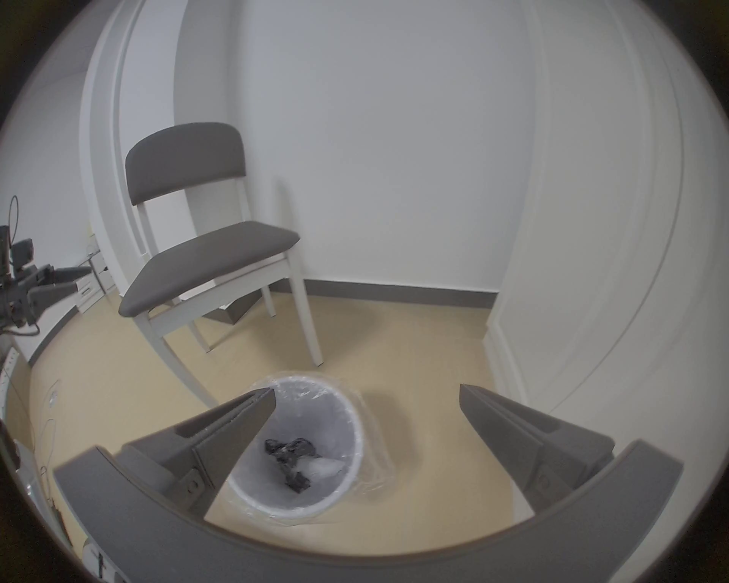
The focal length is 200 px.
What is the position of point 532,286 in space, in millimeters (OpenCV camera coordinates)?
(396, -14, 378)

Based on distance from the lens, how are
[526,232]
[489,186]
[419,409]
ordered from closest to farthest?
1. [526,232]
2. [419,409]
3. [489,186]

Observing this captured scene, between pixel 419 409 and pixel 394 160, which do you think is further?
pixel 394 160

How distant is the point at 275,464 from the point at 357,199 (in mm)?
802

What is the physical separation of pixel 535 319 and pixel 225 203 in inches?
43.86

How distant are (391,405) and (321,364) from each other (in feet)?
0.879

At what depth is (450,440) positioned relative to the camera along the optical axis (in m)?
0.410

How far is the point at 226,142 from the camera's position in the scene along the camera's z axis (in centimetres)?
44.5

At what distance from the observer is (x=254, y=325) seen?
80.2cm

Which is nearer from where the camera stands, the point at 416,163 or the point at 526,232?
the point at 526,232

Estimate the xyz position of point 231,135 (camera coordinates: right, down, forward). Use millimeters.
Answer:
(-427, -503, 449)

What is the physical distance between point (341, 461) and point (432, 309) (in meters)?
0.695

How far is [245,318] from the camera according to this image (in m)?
0.843

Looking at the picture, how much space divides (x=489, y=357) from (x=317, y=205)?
0.857 meters

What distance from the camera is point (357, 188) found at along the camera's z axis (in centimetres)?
67.2

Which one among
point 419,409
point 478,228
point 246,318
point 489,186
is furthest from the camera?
point 246,318

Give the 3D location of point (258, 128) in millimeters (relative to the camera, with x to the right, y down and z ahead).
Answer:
(-423, -650, 580)

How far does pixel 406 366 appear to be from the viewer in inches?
24.39

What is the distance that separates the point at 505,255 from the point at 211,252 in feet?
3.131

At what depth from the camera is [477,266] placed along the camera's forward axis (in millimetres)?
741

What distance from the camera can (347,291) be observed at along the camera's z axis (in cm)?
92.8

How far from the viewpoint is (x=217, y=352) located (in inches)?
26.25
